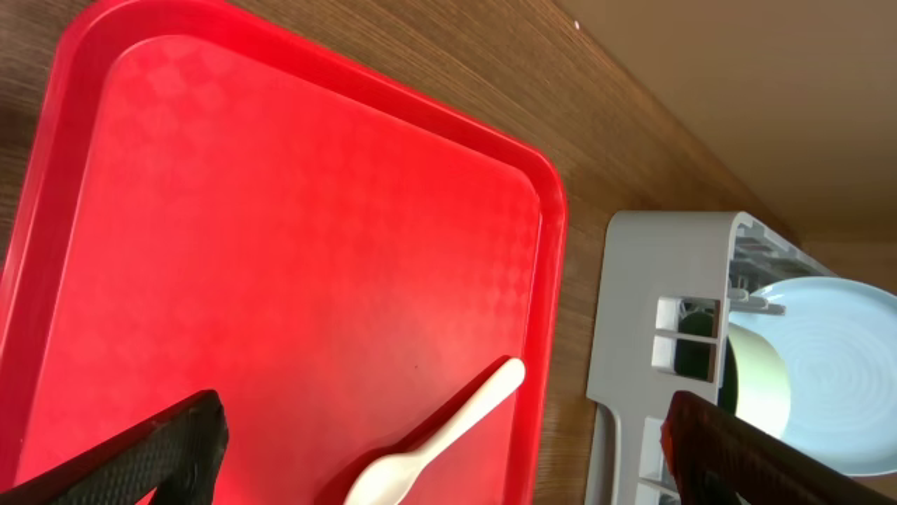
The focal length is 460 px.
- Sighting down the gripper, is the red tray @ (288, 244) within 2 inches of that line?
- no
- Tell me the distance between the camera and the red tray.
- approximately 9.0 inches
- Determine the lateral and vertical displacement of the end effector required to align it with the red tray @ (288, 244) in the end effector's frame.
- left: 3.2 inches, then down: 1.0 inches
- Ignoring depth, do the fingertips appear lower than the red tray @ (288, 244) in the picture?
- yes
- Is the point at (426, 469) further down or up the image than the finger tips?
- down
